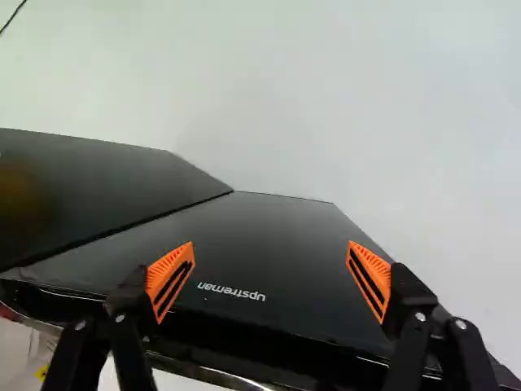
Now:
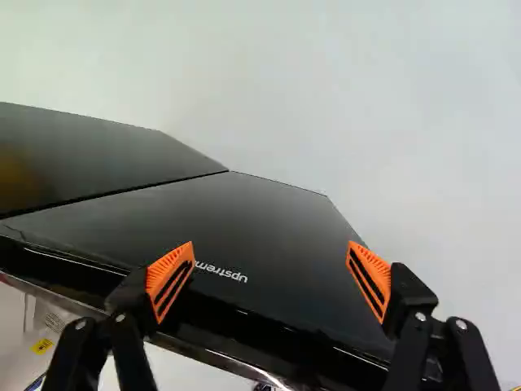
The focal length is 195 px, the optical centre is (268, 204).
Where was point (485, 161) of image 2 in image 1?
[486, 187]
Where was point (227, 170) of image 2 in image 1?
[232, 191]
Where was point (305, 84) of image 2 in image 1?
[310, 110]
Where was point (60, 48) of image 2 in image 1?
[73, 69]
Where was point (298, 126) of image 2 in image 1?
[302, 150]
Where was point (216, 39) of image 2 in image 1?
[225, 66]
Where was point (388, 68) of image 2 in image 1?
[390, 96]
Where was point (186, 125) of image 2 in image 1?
[194, 146]
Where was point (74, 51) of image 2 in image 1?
[87, 72]
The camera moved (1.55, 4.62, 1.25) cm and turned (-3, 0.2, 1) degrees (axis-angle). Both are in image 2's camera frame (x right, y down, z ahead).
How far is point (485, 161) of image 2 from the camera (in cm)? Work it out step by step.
In image 1: (486, 187)
Lens distortion: too large to triangulate
Depth ≈ 77.6 cm
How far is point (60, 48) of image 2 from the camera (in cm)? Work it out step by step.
In image 1: (73, 69)
Lens distortion: too large to triangulate
Depth ≈ 91.5 cm
